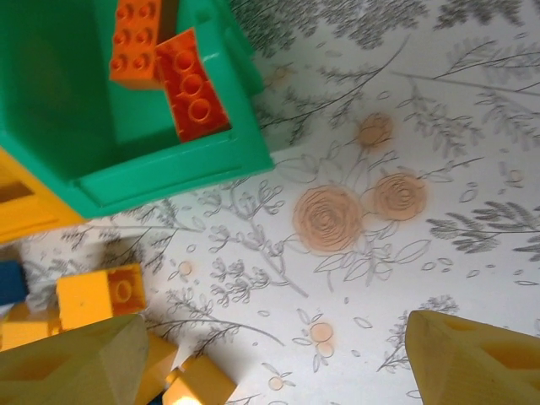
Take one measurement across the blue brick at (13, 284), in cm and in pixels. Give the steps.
Real size ~ 3.0 cm
Edge pixels: (13, 261), (13, 302)
Size in the image = 302 - 261 = 41 px
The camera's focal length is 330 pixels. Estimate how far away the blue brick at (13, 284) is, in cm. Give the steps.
Depth = focal length * real size / size in the image = 330 * 3.0 / 41 = 24.1 cm
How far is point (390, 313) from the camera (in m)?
0.180
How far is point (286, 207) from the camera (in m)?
0.197
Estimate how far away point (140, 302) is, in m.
0.218
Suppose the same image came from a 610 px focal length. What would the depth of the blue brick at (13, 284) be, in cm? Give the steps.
Depth = focal length * real size / size in the image = 610 * 3.0 / 41 = 44.6 cm
